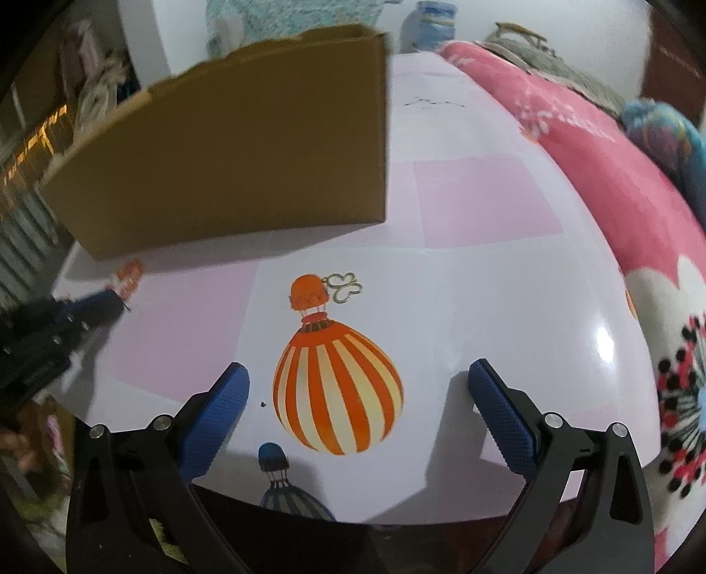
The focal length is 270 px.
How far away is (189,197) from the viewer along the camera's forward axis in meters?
0.135

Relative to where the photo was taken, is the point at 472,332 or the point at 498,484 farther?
the point at 472,332

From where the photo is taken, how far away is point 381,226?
0.539ft

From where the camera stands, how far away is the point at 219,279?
0.153m

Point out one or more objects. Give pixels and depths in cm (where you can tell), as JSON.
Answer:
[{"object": "pink flowered blanket", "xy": [596, 177]}, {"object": "small gold butterfly charm", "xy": [347, 287], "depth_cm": 14.4}, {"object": "open-topped cardboard box", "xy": [243, 155], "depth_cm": 11.5}, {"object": "bracelet", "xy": [128, 274]}]

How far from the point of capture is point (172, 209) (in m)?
0.141

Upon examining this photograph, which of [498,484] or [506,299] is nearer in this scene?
[498,484]

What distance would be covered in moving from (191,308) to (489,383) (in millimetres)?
163

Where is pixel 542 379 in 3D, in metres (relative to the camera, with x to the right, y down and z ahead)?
(0.089, 0.044, 0.106)

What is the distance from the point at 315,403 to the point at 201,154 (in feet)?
0.448

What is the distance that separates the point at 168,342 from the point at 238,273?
2.48 inches

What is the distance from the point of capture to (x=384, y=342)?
12.6 centimetres

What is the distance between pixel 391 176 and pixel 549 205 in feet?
0.403

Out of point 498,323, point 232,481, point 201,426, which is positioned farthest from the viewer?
point 498,323

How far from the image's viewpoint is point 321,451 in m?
0.102

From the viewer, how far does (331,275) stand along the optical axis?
148 mm

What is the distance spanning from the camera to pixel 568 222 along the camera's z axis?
146 mm

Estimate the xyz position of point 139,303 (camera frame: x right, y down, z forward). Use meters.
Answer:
(-0.160, 0.010, 0.147)
